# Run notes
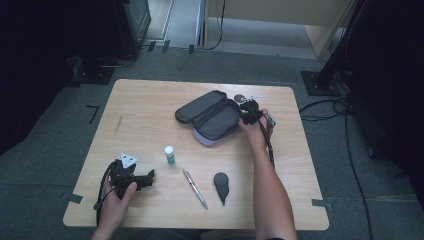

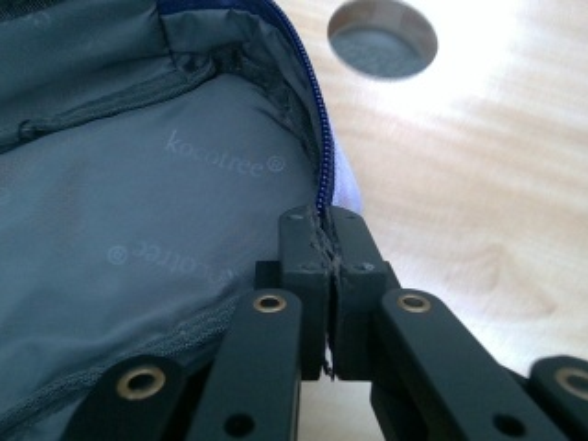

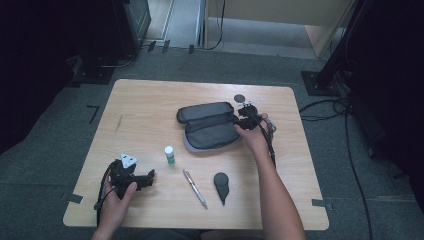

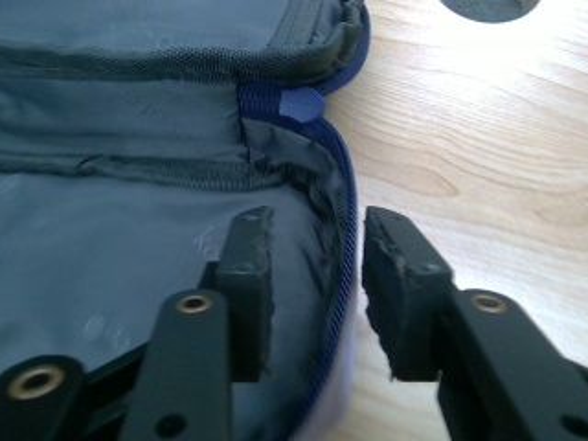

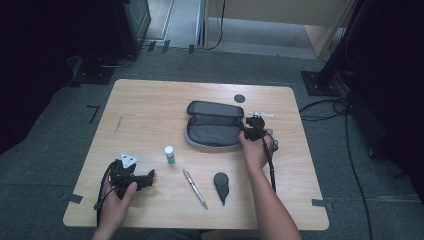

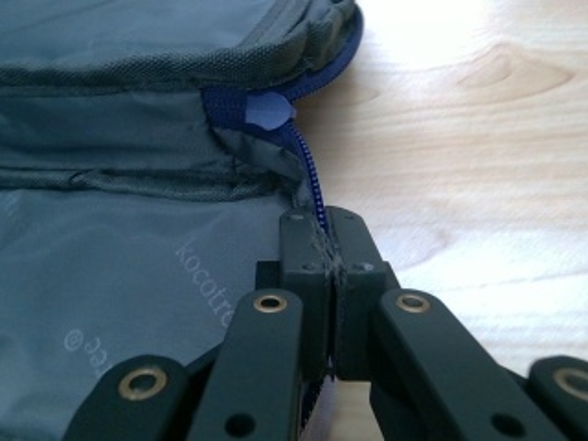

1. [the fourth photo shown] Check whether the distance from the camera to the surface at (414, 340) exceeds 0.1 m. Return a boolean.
false
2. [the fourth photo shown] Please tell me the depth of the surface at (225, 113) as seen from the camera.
0.147 m
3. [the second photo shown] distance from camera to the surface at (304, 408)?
0.123 m
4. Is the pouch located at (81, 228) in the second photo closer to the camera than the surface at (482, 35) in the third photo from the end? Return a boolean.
true
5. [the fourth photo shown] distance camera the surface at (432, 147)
0.158 m
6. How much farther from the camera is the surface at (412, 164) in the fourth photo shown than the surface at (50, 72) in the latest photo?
0.027 m
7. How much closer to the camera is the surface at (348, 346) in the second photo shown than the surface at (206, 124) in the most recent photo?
0.051 m
